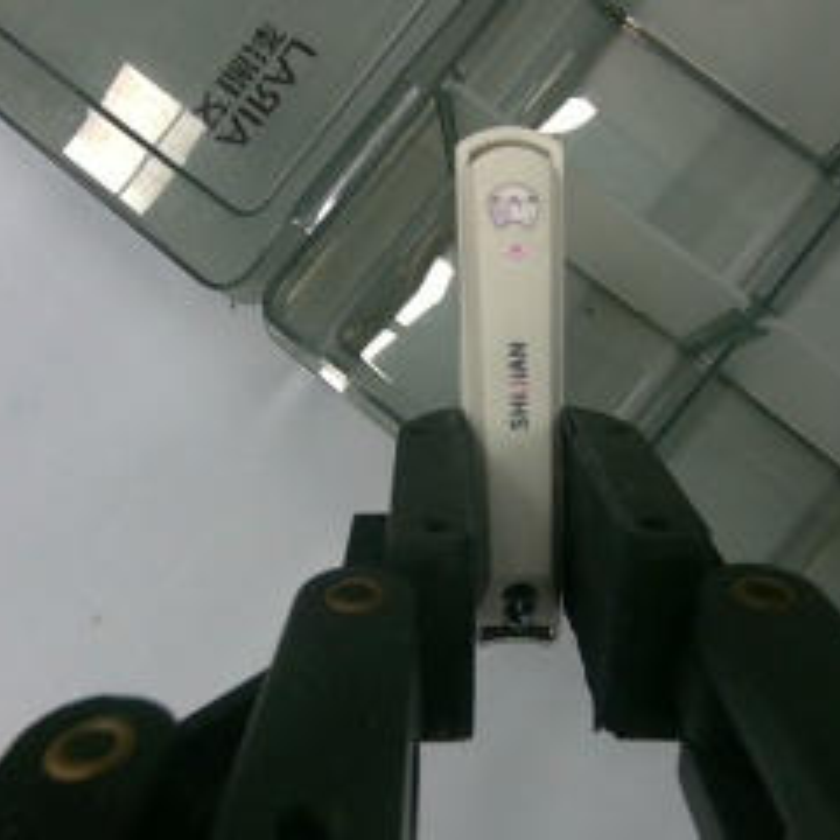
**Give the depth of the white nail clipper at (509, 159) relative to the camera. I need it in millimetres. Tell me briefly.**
The depth of the white nail clipper at (509, 159) is 93 millimetres.

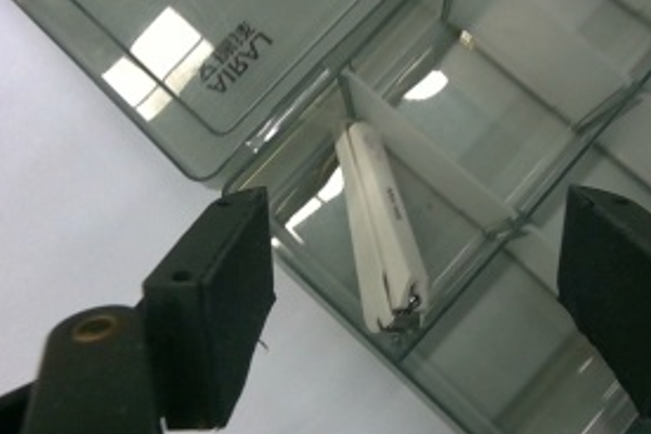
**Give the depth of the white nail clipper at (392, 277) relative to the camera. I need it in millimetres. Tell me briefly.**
The depth of the white nail clipper at (392, 277) is 138 millimetres.

